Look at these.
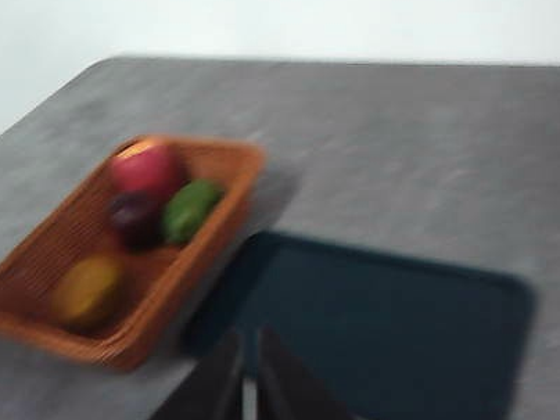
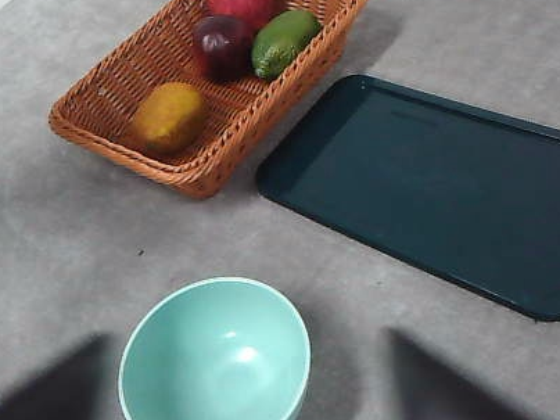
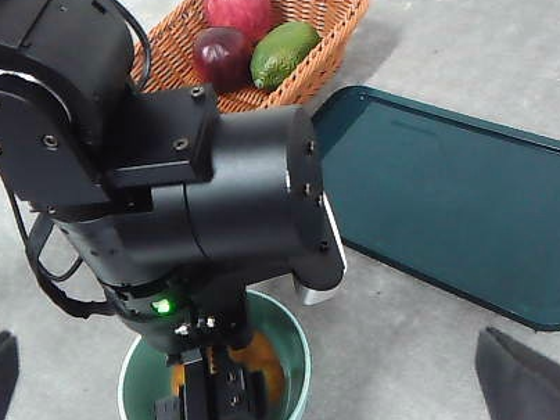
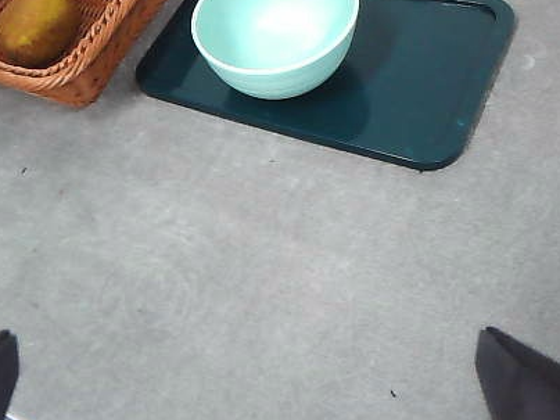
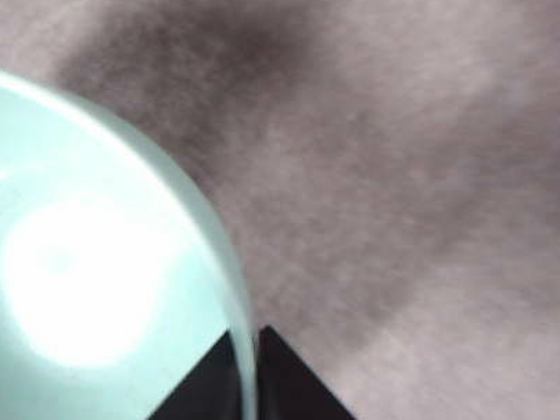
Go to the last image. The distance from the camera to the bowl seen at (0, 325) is sixteen centimetres.
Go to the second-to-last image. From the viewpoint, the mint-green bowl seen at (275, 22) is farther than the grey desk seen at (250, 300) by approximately ten centimetres.
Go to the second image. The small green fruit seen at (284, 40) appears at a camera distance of fifty-six centimetres.
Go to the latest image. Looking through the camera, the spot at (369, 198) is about seventeen centimetres away.
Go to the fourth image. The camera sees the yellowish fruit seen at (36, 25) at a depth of forty-eight centimetres.
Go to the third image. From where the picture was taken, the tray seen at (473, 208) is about forty-nine centimetres away.
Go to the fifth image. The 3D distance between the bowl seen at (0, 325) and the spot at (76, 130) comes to six centimetres.
